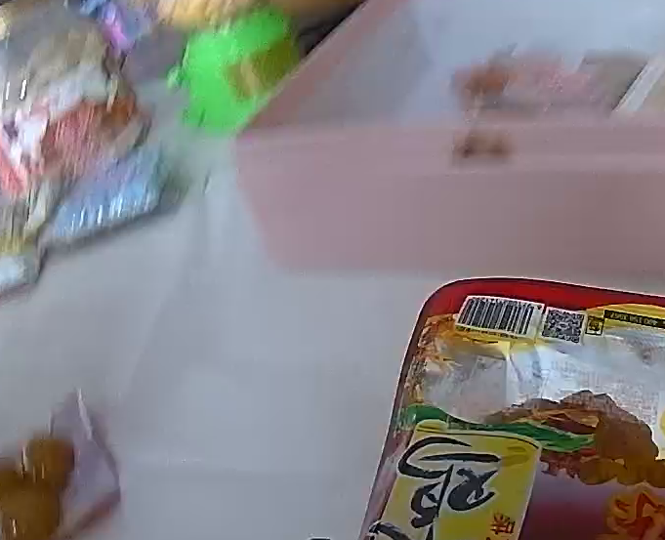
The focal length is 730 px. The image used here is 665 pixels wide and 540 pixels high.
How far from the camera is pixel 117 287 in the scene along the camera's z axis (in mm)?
372

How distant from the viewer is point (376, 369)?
261mm

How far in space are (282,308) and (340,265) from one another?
0.03m

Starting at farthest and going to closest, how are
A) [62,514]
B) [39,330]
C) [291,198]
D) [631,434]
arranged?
[39,330] > [291,198] > [62,514] > [631,434]

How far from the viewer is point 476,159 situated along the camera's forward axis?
251mm

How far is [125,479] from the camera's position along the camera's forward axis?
26.4cm

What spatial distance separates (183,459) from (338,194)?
11.6 centimetres

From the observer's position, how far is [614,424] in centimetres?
13.3

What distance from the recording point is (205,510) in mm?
239

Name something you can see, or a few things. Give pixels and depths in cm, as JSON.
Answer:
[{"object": "pink box", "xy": [503, 190], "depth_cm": 25.2}, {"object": "red snack bag", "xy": [552, 503], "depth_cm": 12.3}]

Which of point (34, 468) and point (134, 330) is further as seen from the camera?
point (134, 330)

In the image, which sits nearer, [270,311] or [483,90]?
[270,311]

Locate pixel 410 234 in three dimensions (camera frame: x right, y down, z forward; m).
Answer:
(0.030, -0.014, 0.284)

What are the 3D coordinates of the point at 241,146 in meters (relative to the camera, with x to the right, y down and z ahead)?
(-0.038, -0.050, 0.295)

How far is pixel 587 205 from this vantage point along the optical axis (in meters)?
0.24

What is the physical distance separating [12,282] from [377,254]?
0.24m

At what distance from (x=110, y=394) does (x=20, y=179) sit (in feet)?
0.81

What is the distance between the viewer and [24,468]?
269 millimetres
